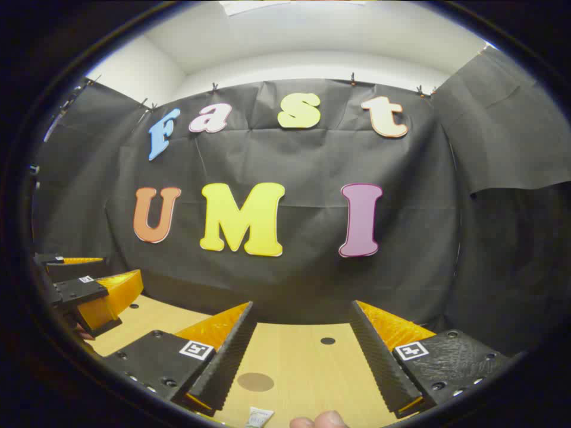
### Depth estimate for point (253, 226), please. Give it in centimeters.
72.6

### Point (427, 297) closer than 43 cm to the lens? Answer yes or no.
No

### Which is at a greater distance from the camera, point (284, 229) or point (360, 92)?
point (360, 92)

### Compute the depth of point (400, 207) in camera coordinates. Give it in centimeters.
67.2

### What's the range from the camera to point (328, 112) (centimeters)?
81.8

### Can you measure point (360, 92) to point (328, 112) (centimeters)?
32.3

